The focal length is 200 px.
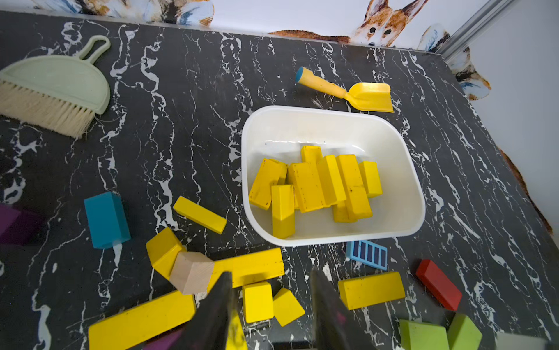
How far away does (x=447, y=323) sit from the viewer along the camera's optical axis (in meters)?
0.28

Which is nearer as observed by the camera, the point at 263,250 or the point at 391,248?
the point at 263,250

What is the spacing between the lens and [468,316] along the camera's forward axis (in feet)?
0.95

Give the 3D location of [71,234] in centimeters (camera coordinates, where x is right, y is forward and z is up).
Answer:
(-21.9, 21.2, -6.5)

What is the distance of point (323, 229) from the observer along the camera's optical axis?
278mm

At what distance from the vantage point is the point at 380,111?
36.9 centimetres

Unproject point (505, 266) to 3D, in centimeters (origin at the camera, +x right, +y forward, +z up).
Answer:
(40.1, 33.7, -15.5)

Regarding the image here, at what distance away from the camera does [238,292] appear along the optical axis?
23.0 cm

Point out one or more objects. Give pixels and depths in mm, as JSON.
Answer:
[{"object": "white bin", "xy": [302, 127], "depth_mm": 287}]

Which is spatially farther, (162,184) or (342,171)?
(342,171)

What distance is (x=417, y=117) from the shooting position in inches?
16.40

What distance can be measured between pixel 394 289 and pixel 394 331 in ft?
0.17

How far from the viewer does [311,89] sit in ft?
1.22

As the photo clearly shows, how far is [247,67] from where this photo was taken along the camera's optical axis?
13.88 inches

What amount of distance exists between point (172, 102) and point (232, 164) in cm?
12.7

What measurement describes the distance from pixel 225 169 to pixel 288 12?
33.5 cm

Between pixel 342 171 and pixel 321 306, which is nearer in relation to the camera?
pixel 321 306

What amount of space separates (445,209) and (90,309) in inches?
20.31
